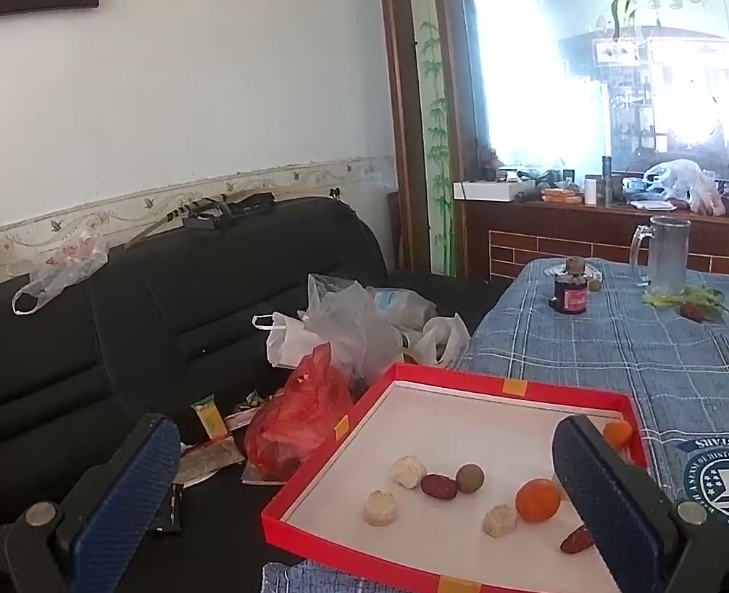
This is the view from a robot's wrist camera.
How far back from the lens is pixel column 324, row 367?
87.1 centimeters

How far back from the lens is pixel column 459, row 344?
113.8 centimeters

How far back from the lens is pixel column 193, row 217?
119.7 centimeters

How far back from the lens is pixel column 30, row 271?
85.5 centimeters

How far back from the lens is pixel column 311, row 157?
164.8 centimeters

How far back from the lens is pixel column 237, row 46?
129.4 centimeters

